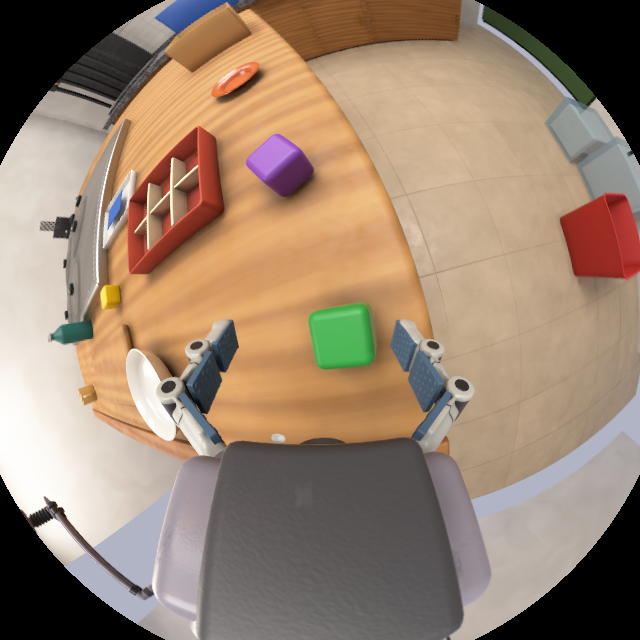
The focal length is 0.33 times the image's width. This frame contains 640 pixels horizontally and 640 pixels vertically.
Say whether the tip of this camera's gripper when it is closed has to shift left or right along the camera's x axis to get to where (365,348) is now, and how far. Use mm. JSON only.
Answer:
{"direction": "right", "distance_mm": 38}

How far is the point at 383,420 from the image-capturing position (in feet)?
0.690

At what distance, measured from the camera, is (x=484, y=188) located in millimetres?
785

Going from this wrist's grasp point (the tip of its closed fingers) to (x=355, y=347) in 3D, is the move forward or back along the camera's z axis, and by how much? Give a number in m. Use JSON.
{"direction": "forward", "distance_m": 0.020}

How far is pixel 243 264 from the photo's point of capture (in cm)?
23.7

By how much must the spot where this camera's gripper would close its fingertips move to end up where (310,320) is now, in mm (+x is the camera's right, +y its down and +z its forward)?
(-4, -8, 29)

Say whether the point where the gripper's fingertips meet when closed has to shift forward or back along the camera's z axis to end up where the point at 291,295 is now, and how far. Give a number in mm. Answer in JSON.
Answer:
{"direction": "forward", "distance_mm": 84}

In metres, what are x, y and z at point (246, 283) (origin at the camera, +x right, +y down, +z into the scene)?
(-0.086, -0.043, 0.239)

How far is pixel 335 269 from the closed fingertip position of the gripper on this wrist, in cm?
9.1

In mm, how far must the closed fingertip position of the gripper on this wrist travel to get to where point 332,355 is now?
34

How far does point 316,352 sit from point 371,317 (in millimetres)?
54

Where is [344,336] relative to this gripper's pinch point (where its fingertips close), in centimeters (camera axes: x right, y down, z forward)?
(2.2, 0.4, 2.1)

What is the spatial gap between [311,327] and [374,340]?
0.174ft

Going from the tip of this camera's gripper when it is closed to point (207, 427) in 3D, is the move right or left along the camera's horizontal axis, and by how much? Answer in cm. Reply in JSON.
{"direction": "left", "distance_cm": 3.7}

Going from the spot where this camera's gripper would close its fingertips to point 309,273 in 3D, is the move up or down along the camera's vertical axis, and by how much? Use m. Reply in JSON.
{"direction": "up", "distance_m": 0.056}

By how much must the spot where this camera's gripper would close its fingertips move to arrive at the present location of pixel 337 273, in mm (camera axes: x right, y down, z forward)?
(20, -54, 67)

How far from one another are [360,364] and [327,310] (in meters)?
0.049

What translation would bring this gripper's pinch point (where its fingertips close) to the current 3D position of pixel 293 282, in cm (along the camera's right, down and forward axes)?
(-2.4, -4.8, 8.1)

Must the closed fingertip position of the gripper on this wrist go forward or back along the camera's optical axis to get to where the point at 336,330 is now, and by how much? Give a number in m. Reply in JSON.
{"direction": "forward", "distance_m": 0.022}

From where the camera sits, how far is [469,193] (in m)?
0.824
